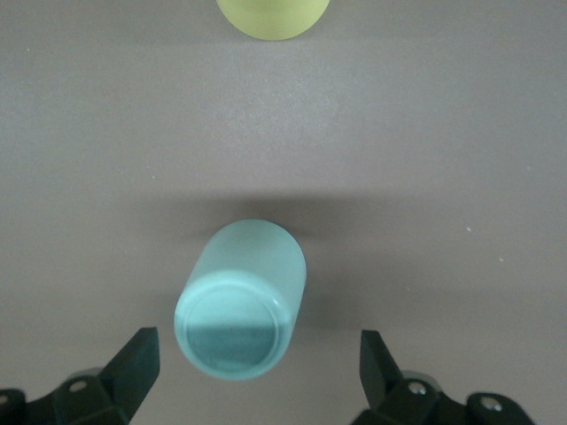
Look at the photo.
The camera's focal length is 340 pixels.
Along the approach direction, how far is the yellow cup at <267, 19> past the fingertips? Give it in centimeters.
roughly 4.9cm
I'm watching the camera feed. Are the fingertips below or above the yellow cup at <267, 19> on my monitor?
below
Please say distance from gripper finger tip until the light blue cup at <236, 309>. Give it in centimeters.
roughly 2.2cm
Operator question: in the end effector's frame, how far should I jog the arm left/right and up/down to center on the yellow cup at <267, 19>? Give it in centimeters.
0.1cm to the right, 16.5cm up
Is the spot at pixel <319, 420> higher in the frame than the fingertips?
no
